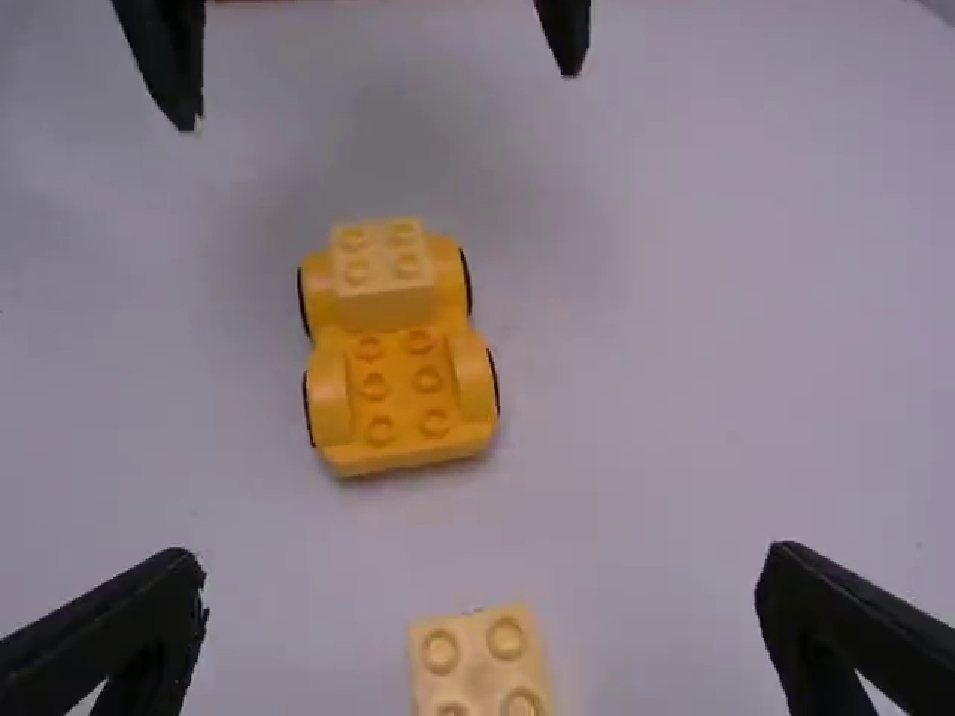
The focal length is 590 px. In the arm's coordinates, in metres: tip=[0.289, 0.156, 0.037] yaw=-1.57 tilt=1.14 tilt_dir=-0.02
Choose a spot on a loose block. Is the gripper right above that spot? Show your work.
Loose block: pixel (481, 663)
Spot straight below the gripper: (473, 659)
Error right in the picture ≈ 0.002 m
Error up in the picture ≈ 0.000 m
Picture right, in the arm's axes = (cos(yaw), sin(yaw)) = (cos(-1.57), sin(-1.57)) = (0.001, -1.000)
Picture up, in the arm's axes = (-sin(yaw), cos(yaw)) = (1.000, 0.001)
Move = error right × picture right + error up × picture up = 0.002 × (0.001, -1.000) + 0.000 × (1.000, 0.001) = (0.000, -0.002) m
Goal = tip + move = (0.289, 0.156) + (0.000, -0.002) = (0.289, 0.154) m
Length of the move = √(0.000² + (-0.002)²) = 0.002 m
Lined up (within 0.02 m)? 0.002 < 0.02, so yes
